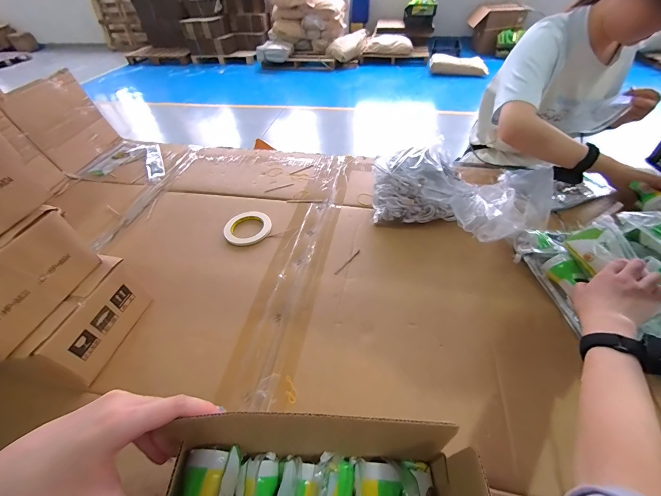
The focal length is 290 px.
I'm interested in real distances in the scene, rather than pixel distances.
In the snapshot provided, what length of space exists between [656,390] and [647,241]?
247mm

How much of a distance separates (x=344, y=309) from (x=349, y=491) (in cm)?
26.0

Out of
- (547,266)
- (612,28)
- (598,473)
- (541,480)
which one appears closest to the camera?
(598,473)

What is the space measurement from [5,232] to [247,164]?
2.011 feet

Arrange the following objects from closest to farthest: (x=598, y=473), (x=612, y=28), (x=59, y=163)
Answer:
1. (x=598, y=473)
2. (x=612, y=28)
3. (x=59, y=163)

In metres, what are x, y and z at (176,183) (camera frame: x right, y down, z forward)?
(-0.456, -0.190, 0.850)

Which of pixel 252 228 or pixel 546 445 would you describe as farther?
pixel 252 228

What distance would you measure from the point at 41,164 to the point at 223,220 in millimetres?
571

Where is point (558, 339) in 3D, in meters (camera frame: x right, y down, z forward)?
(0.367, 0.148, 0.462)

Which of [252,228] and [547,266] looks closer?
[547,266]

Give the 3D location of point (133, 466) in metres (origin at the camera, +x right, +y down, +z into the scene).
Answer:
(-0.263, 0.292, 0.382)

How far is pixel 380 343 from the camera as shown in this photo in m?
0.481

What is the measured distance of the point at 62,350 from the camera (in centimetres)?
40.9

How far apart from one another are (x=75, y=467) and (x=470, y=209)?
2.027 ft

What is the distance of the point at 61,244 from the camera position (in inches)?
16.46

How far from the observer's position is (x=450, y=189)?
686mm

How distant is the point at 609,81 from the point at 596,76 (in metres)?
0.093

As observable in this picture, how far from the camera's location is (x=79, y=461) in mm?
202

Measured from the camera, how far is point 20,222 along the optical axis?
373 mm

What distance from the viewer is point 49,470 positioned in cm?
19.5

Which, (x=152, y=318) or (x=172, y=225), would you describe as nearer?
(x=152, y=318)

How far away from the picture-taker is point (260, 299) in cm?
55.5

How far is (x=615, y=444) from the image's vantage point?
242 mm
